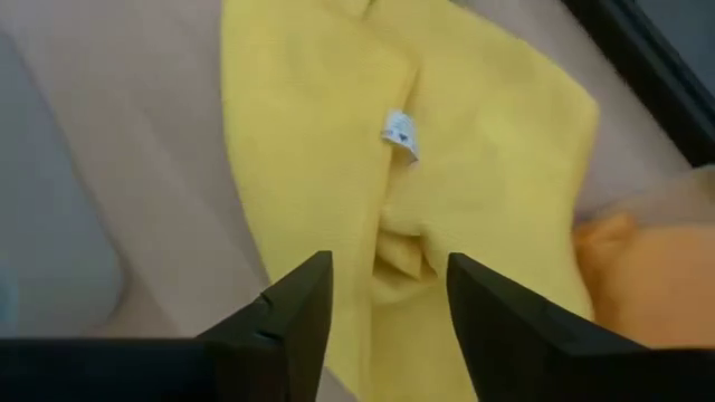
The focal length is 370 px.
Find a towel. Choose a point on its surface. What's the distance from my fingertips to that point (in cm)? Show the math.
Where the fingertips would meet: pixel (395, 265), depth ≈ 10.9 cm
Towel: pixel (333, 61), depth ≈ 18.1 cm
Forward = object depth - fingertip depth = 18.1 - 10.9 = 7.2 cm
Right of the fingertips ≈ -2.4 cm
Down from the fingertips ≈ -8.9 cm
Straight-line distance = sqrt(forward^2 + right^2 + down^2) = sqrt(7.2^2 + (-2.4)^2 + (-8.9)^2) = 11.7 cm
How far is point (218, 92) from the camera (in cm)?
20.1
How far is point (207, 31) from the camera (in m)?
0.205
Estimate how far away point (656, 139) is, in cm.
22.9
